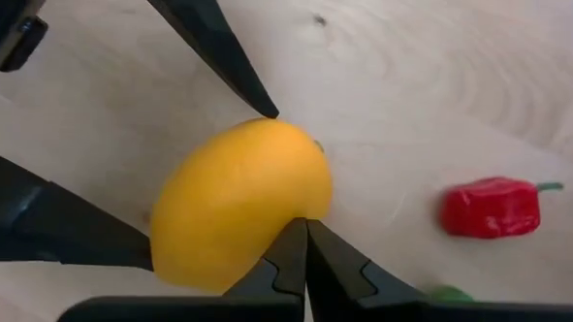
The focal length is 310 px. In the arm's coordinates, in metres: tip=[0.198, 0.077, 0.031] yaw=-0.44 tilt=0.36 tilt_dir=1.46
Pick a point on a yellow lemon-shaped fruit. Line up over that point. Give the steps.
Yellow lemon-shaped fruit: at (251, 182)
Where the gripper would land: (311, 212)
Offset right in the picture ≈ -0.019 m
Offset up in the picture ≈ 0.017 m
Picture right, in the arm's axes = (cos(yaw), sin(yaw)) = (cos(-0.44), sin(-0.44)) = (0.905, -0.426)
Picture up, in the arm's axes = (-sin(yaw), cos(yaw)) = (0.426, 0.905)
Move = offset right × picture right + offset up × picture up = -0.019 × (0.905, -0.426) + 0.017 × (0.426, 0.905) = (-0.010, 0.023) m
New position = tip + move = (0.198, 0.077) + (-0.010, 0.023) = (0.188, 0.100) m
Length of the move = √((-0.010)² + 0.023²) = 0.025 m
Lined up to begin with (within 0.02 m)? 0.025 ≥ 0.02, so no
